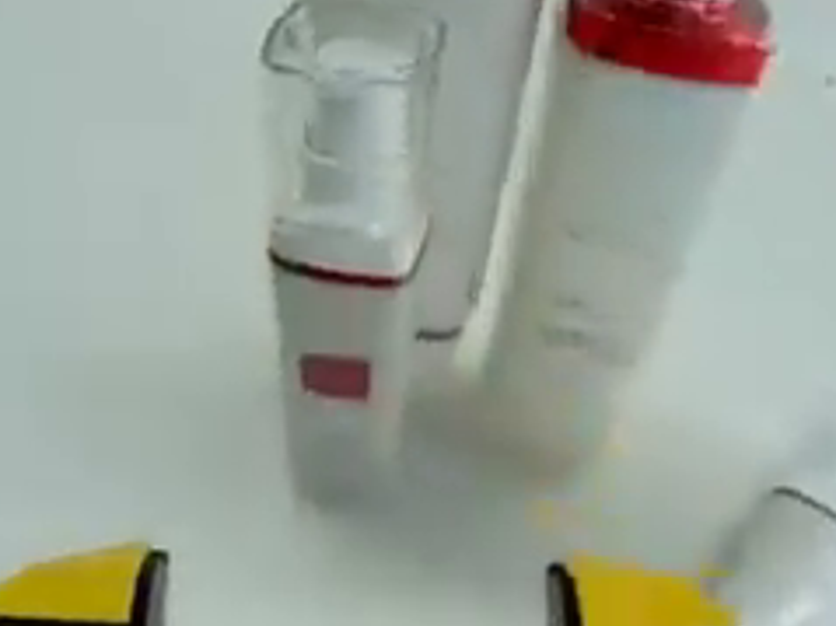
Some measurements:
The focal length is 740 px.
Operator: How much is the width of the small bottle at column 351, row 64?
Robot: Roughly 27 millimeters
Operator: what is distance of the small bottle at column 351, row 64 to the camera
Robot: Roughly 120 millimeters
